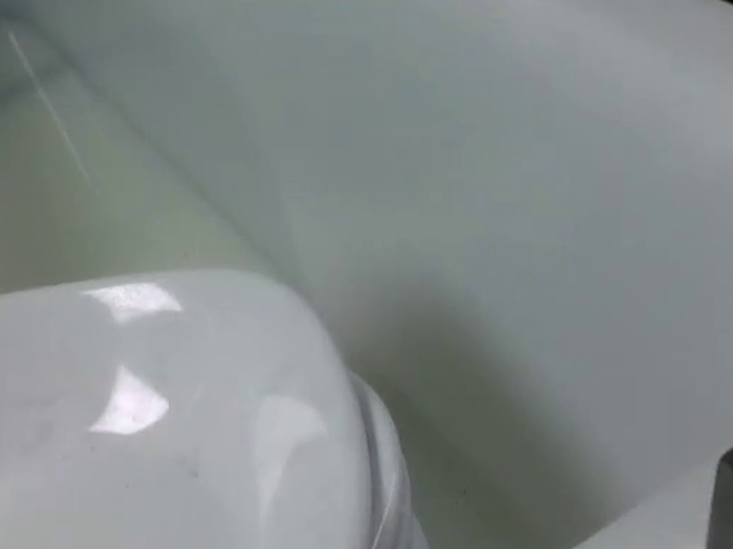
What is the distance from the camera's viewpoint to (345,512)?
0.24 metres

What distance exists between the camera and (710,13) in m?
0.21

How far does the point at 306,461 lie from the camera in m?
0.25

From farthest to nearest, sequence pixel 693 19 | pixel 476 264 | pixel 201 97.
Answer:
1. pixel 201 97
2. pixel 476 264
3. pixel 693 19

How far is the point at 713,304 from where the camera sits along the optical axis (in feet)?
0.70

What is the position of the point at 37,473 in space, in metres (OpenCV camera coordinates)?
(-0.071, 0.043, 0.275)

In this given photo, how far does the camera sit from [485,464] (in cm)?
32.4

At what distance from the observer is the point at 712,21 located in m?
0.20

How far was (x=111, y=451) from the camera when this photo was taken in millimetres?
273

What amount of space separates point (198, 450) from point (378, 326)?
95mm

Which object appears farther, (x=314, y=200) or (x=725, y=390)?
(x=314, y=200)

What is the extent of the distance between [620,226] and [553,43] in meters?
0.03

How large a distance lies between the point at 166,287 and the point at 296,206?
0.10 metres

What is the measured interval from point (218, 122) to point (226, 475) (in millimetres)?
162

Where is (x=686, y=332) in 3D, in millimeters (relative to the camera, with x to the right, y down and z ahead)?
(55, 10, 223)

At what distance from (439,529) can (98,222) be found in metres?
0.19

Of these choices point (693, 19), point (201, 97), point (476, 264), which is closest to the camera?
point (693, 19)

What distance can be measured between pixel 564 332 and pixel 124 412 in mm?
94

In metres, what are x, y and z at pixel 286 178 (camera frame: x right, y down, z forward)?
(-0.023, -0.028, 0.363)

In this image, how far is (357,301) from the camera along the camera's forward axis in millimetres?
355

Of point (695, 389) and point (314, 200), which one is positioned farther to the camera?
point (314, 200)

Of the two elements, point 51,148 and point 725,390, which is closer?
point 725,390

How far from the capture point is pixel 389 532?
240 mm
